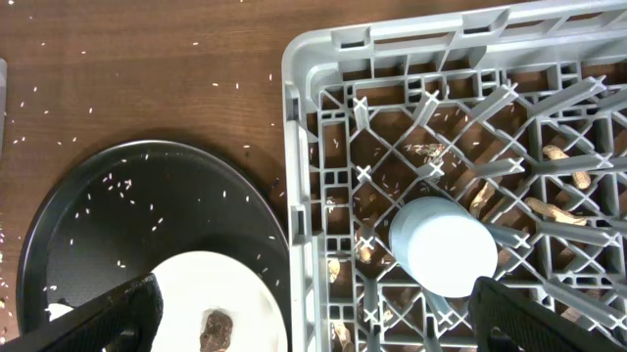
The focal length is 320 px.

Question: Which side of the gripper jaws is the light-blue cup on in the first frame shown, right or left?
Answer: right

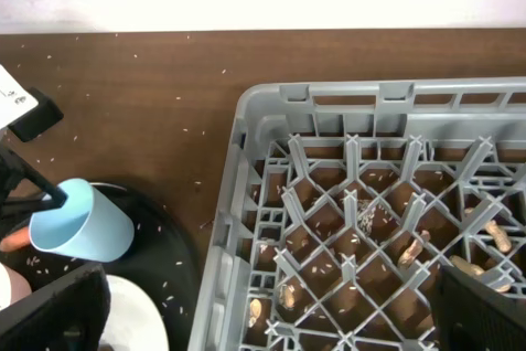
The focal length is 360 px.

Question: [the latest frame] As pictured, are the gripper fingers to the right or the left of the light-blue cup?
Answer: right

